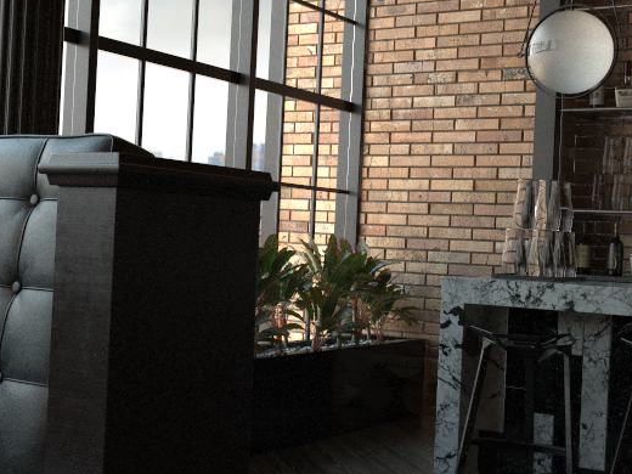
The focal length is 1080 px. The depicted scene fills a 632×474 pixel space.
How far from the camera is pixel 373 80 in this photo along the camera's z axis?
678 centimetres

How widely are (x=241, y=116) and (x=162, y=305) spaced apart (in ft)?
12.9

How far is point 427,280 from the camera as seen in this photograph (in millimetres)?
6555

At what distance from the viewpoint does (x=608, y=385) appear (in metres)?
4.23

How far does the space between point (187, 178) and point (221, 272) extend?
23 centimetres

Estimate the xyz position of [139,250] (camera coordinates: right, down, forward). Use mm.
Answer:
(-308, 24, 1867)

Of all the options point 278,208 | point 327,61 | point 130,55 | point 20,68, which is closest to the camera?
point 20,68

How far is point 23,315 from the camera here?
6.60ft

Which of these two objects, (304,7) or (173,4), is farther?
(304,7)

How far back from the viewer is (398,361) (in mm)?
6234

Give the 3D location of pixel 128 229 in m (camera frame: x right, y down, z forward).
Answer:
(-0.32, -0.01, 1.84)

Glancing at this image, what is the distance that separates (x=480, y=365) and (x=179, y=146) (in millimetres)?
2071

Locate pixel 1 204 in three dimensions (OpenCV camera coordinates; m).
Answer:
(-0.62, -0.06, 2.12)

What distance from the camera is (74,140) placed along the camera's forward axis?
207 cm

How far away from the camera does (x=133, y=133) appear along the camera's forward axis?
509cm

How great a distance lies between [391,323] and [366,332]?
191 mm

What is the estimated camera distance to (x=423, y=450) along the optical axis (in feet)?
17.8

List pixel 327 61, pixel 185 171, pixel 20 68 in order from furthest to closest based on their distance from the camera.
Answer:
pixel 327 61 > pixel 20 68 > pixel 185 171

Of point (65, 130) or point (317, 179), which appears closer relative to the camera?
point (65, 130)

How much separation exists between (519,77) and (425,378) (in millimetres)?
1869

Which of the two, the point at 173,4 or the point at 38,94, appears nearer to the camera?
the point at 38,94

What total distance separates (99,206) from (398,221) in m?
4.91

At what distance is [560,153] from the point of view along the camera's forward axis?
6176 millimetres
